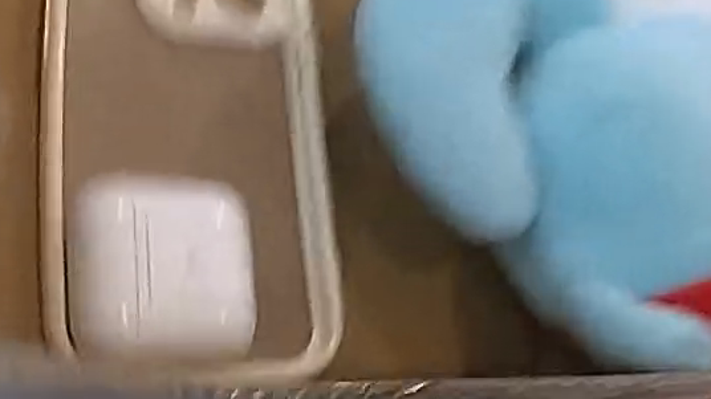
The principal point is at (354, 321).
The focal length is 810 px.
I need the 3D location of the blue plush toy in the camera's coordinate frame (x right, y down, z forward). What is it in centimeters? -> (6.0, -5.2, 18.5)
